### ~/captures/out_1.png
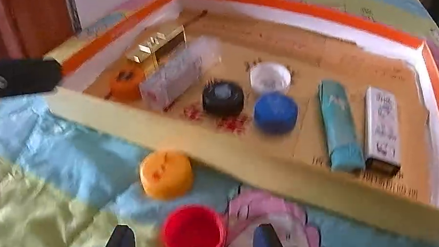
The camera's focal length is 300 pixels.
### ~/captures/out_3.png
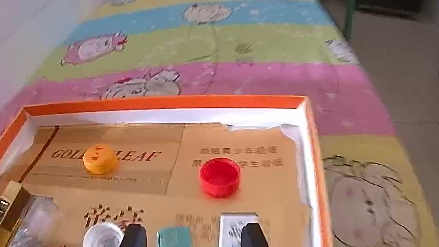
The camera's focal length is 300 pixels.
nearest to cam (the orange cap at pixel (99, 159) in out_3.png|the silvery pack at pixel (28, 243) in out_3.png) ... silvery pack
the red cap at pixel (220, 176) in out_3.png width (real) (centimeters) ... 3
